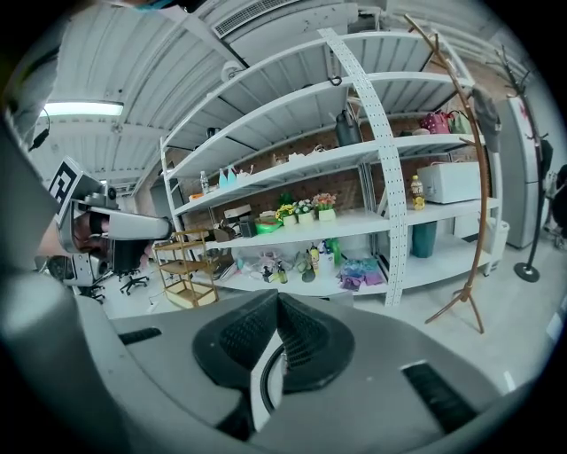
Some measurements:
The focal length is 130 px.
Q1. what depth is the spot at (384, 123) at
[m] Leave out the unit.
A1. 0.490

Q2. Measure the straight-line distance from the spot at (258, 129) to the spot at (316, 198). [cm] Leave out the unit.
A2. 73.9

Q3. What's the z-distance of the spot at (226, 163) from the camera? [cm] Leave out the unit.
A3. 148.4

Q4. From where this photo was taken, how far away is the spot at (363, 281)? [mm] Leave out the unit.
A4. 793

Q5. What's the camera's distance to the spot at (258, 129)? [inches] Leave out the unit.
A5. 36.7

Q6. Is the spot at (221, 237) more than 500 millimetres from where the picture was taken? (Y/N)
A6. Y

